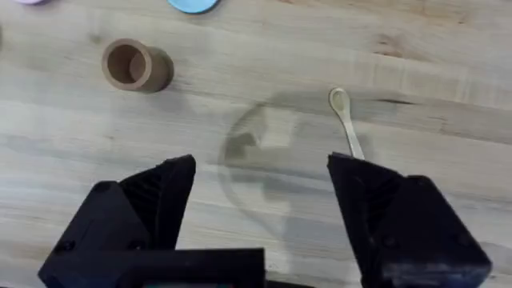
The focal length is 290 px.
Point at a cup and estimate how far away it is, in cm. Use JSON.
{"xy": [131, 66], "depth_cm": 39.2}
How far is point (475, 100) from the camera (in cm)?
39.4
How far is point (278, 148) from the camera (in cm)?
40.0
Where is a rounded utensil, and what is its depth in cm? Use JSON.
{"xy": [346, 120], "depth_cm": 39.4}
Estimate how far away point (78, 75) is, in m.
0.389
